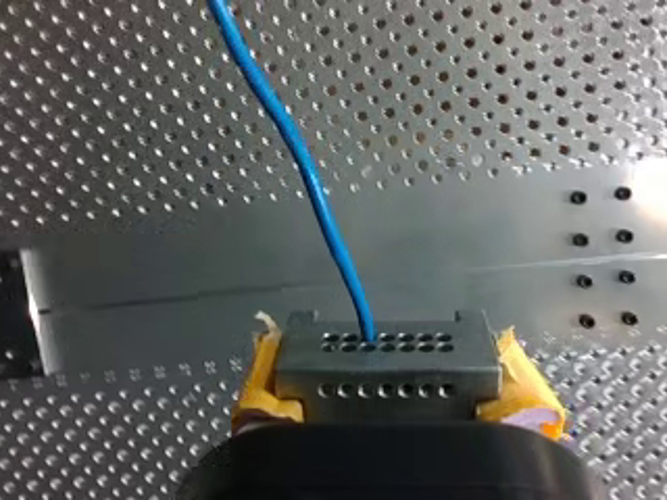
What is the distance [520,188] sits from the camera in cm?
44.3

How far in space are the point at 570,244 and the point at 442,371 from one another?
0.352 m

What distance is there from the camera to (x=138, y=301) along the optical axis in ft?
1.616

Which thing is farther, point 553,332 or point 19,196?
point 19,196

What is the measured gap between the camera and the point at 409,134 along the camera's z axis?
44.9 centimetres

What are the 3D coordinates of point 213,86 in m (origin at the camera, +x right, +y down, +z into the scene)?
(-0.086, -0.117, 0.462)

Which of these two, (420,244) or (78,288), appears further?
(78,288)

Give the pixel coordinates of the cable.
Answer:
[290,146]

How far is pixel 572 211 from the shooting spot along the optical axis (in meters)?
0.440

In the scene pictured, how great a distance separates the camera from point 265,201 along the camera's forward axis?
1.539ft

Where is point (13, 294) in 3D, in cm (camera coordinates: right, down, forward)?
(-24.4, 3.5, 50.0)

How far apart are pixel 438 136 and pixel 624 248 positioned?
6.13 inches

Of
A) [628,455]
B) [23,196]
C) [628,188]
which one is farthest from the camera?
[23,196]

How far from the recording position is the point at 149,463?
50.8 cm

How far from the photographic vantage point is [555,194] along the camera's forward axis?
44.1 centimetres

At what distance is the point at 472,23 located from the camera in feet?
1.424

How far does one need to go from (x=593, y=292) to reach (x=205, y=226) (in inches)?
11.42

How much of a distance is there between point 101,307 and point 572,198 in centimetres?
36.2
